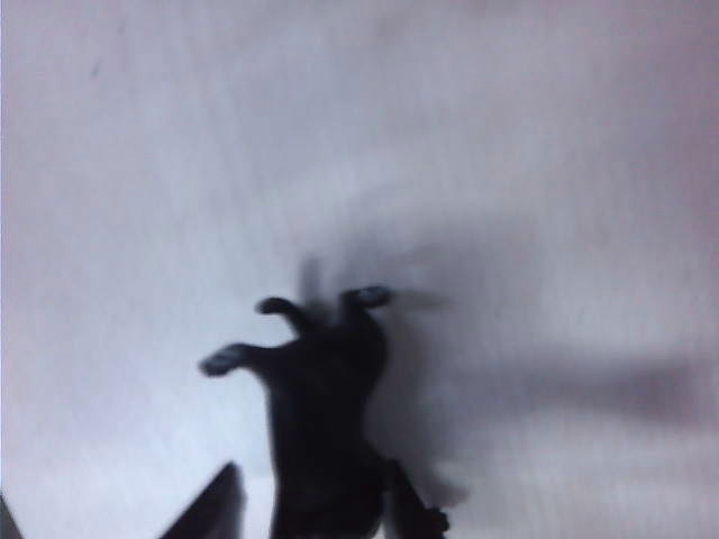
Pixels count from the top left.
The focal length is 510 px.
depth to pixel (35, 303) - 12.1 centimeters
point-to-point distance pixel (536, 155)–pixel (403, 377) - 5.1 centimeters
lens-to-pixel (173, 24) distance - 10.0 centimeters
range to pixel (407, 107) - 9.5 centimeters
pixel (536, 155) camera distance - 9.2 centimeters
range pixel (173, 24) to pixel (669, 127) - 9.3 centimeters
